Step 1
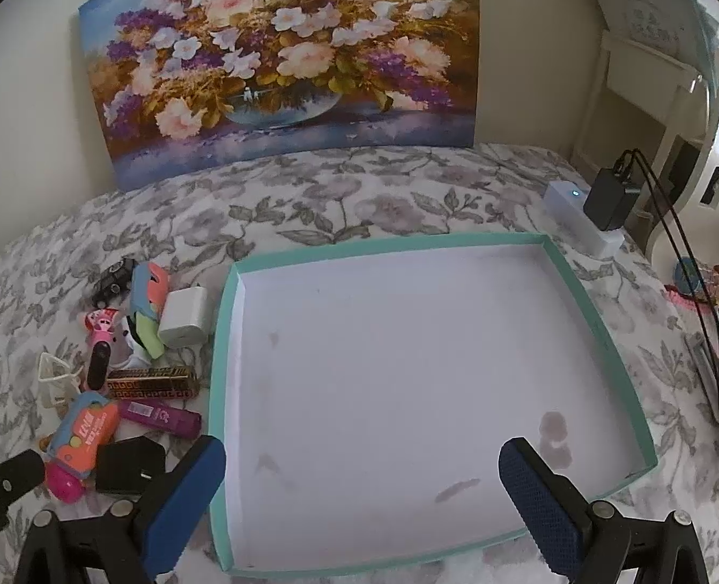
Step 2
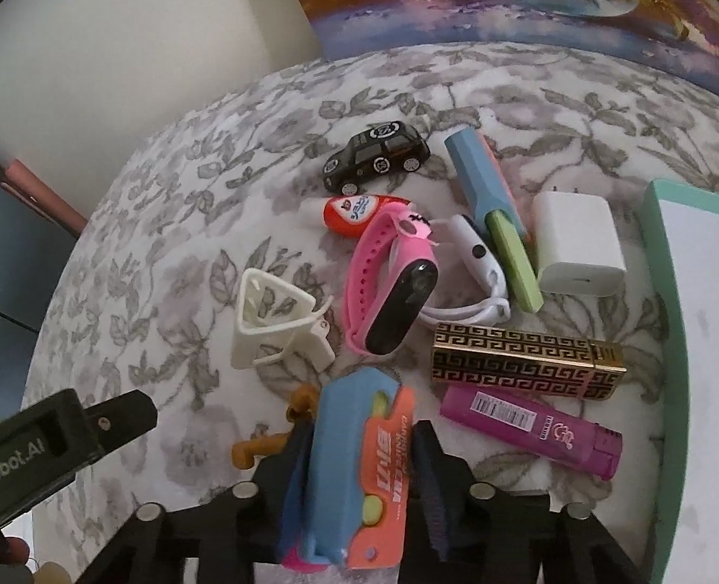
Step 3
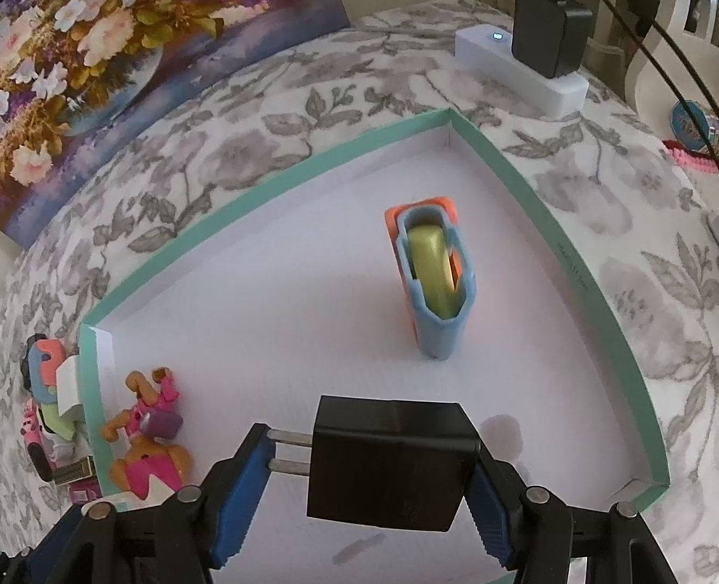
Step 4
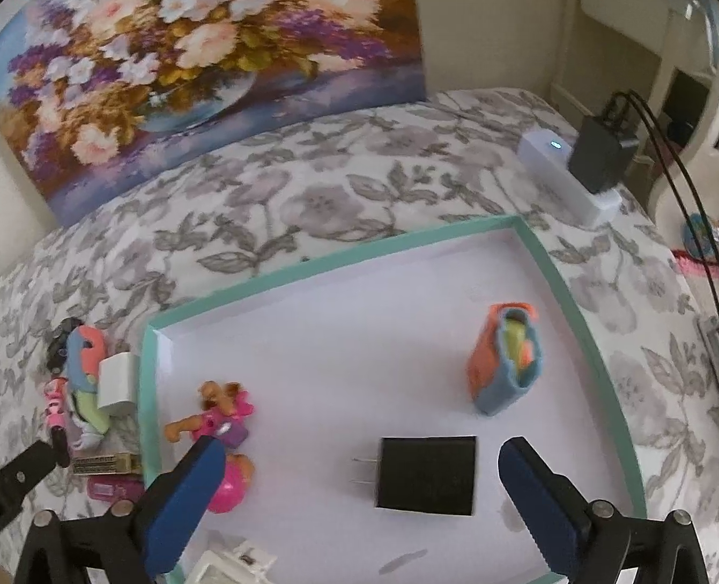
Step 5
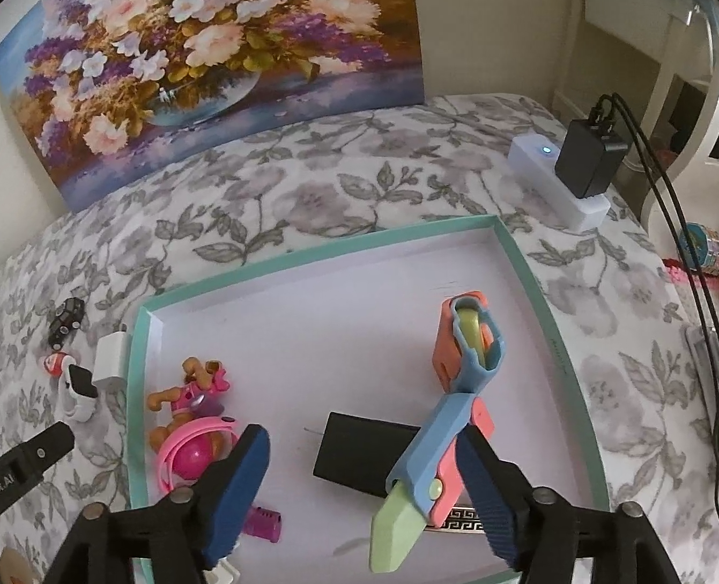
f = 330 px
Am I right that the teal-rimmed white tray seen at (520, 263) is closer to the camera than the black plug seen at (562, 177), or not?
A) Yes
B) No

A

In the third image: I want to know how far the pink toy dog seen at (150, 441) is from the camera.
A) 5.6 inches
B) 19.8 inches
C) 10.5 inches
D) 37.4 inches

A

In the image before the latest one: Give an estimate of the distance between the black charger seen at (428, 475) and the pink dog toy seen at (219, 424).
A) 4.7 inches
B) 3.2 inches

A

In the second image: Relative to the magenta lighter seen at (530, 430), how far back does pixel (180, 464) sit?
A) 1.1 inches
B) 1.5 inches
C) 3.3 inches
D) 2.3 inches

D

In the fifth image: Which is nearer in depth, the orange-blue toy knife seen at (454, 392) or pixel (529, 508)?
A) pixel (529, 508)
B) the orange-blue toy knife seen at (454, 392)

A

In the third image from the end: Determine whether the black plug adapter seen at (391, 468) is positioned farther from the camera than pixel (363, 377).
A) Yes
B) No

B

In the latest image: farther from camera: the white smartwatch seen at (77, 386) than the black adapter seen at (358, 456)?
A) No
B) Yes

B

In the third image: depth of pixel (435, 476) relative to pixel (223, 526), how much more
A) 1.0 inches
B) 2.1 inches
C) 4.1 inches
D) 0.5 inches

A

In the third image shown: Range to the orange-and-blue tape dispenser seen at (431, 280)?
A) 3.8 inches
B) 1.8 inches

A

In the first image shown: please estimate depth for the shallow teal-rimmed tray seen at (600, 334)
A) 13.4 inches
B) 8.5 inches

B

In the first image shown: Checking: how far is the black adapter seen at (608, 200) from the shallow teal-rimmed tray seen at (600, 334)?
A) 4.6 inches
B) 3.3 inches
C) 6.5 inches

C

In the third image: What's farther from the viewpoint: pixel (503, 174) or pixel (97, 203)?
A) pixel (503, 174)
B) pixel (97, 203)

B

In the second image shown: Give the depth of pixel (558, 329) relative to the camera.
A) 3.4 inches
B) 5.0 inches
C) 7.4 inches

B

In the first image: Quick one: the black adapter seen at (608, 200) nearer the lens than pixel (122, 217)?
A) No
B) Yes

B

